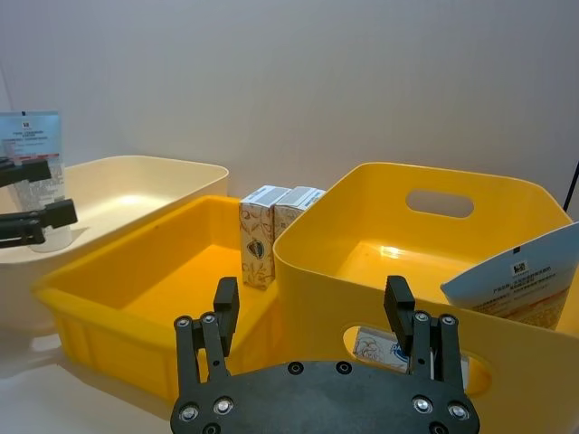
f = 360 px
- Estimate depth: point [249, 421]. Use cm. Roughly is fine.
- 11 centimeters.
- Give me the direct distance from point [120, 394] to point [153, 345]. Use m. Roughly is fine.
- 0.08 meters.
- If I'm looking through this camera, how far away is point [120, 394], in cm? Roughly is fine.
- 27 centimeters.
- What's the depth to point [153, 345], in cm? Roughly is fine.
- 22 centimeters.
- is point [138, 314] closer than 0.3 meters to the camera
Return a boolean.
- False
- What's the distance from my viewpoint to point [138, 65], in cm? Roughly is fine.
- 58 centimeters.
